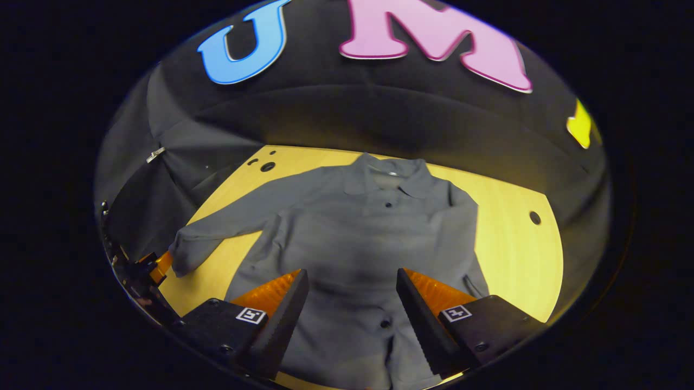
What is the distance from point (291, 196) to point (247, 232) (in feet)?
0.465

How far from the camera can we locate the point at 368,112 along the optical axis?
1.111ft

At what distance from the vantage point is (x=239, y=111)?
0.388m

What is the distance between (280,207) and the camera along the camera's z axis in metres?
0.374

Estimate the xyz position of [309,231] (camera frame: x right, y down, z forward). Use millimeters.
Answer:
(-72, 66, 312)

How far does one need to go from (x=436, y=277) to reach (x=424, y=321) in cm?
19.7

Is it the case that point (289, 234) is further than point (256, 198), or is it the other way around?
point (256, 198)

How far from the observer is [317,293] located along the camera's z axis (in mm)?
224

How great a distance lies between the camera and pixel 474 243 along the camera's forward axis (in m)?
0.253

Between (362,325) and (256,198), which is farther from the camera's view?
(256,198)

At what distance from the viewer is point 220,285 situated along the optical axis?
0.245m

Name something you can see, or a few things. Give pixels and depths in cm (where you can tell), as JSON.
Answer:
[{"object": "wooden table", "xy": [514, 254]}, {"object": "grey collared garment", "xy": [357, 238], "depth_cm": 29.4}]

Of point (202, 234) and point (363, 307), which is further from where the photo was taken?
point (202, 234)

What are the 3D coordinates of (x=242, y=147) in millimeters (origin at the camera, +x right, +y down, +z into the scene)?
(-427, -241, 582)

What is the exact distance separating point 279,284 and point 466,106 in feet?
1.368

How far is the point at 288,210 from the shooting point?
1.185ft

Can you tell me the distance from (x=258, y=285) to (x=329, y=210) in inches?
8.53

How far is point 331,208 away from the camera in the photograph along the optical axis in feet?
1.167
